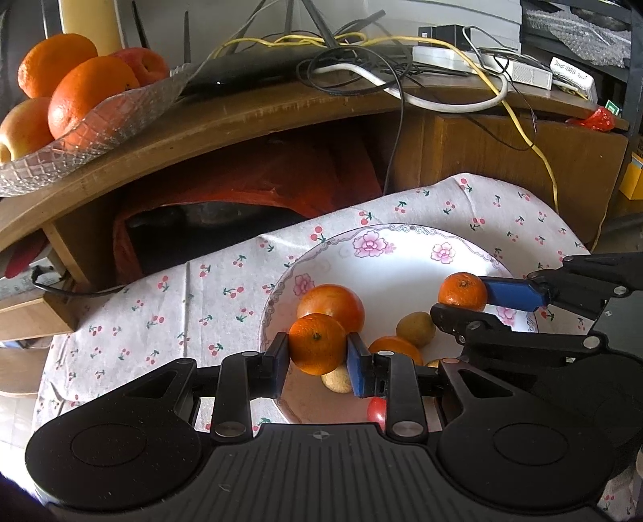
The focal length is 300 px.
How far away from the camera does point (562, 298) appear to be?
12.3cm

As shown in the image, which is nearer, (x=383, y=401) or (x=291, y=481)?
(x=291, y=481)

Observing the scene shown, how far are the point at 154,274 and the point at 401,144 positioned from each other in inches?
12.96

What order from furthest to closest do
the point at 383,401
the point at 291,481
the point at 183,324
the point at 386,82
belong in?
the point at 183,324, the point at 386,82, the point at 383,401, the point at 291,481

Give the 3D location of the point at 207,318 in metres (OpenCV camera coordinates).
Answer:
(-0.094, 0.039, 0.236)

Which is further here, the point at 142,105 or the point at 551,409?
the point at 142,105

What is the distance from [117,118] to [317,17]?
1.019 ft

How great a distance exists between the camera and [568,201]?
333mm

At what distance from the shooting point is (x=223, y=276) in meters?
0.27

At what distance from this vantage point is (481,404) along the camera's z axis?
0.208ft

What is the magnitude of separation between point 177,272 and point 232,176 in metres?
0.12

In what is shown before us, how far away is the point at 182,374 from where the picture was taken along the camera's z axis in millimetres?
83

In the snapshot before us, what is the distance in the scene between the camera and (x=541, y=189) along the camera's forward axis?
309 millimetres

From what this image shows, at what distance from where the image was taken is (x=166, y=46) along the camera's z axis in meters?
0.37

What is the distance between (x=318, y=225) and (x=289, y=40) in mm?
312

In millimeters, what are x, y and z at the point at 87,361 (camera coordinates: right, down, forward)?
(-219, 85, 210)

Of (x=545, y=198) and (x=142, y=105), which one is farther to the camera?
(x=545, y=198)

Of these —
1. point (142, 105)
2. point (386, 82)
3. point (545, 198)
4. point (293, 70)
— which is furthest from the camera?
point (545, 198)

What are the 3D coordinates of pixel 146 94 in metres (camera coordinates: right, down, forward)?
(-0.124, -0.127, 0.161)

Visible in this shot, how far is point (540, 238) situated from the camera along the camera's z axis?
0.804 feet

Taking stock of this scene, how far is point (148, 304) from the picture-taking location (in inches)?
9.92

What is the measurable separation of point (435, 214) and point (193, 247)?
0.27 metres

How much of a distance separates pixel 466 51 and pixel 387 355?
434 millimetres
